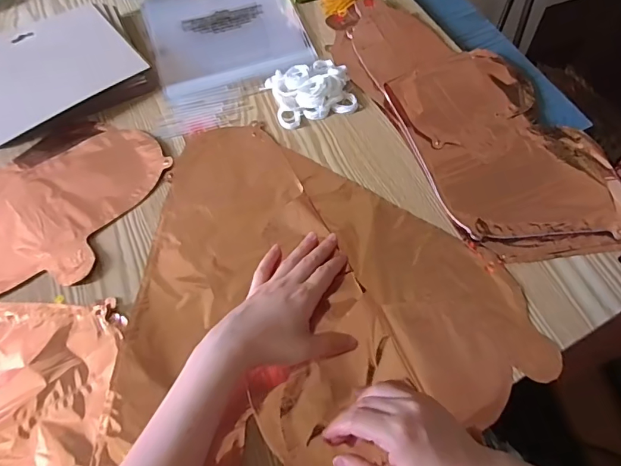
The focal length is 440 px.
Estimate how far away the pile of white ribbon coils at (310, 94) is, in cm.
55.4
